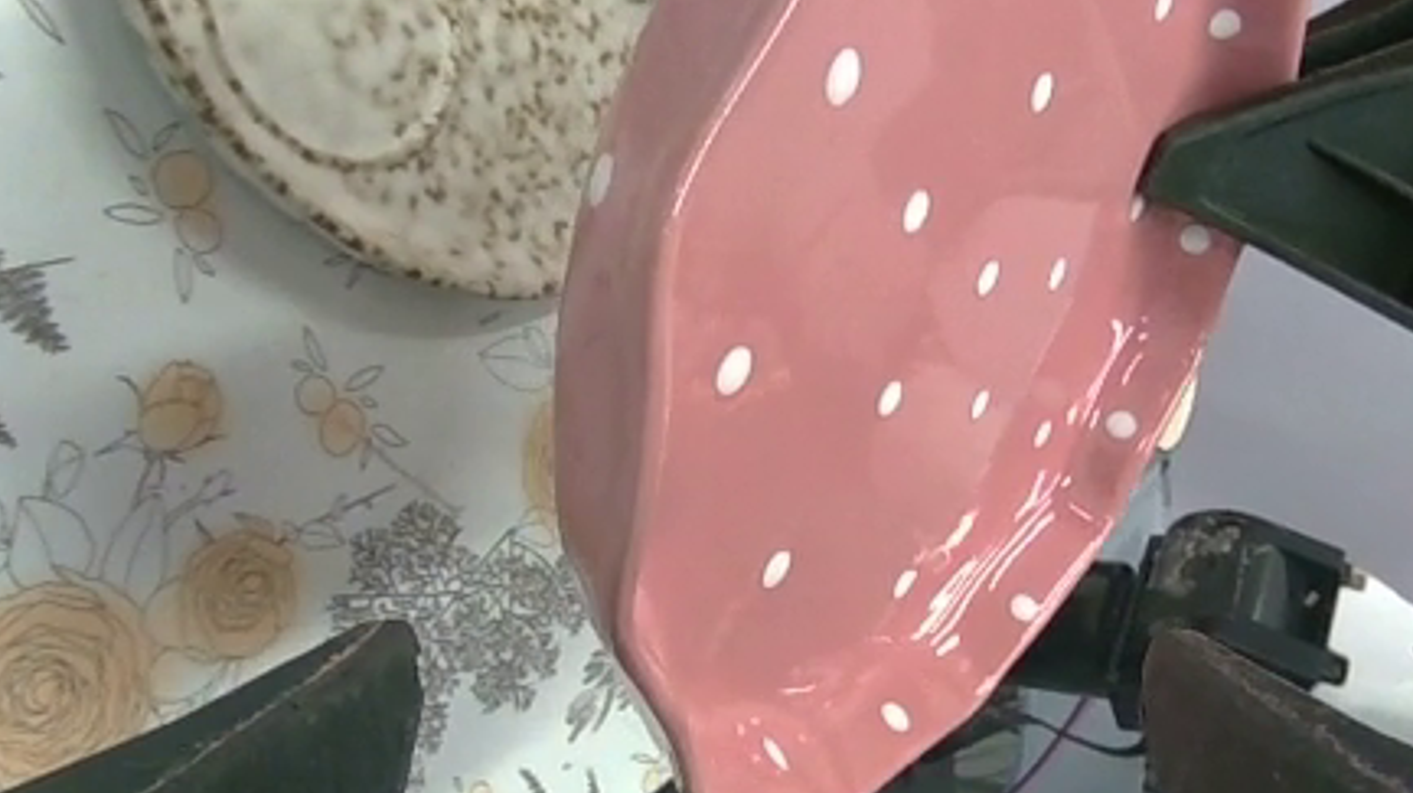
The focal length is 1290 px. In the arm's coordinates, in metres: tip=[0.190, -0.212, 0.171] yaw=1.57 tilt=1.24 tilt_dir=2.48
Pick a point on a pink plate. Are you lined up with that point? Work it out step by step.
Pink plate: at (885, 341)
Spot straight below the gripper: (634, 642)
Offset right in the image ~ 0.057 m
Offset up in the image ~ 0.041 m
Image right, in the arm's axes = (cos(yaw), sin(yaw)) = (cos(1.57), sin(1.57)) = (0.001, 1.000)
Image up, in the arm's axes = (-sin(yaw), cos(yaw)) = (-1.000, 0.001)
Move = offset right * image right + offset up * image up = 0.057 * (0.001, 1.000) + 0.041 * (-1.000, 0.001) = (-0.041, 0.057) m
Goal = tip + move = (0.190, -0.212) + (-0.041, 0.057) = (0.149, -0.155) m
Distance to move = sqrt((-0.041)**2 + 0.057**2) = 0.070 m
Lined up (within 0.02 m)? 0.070 >= 0.02, so no
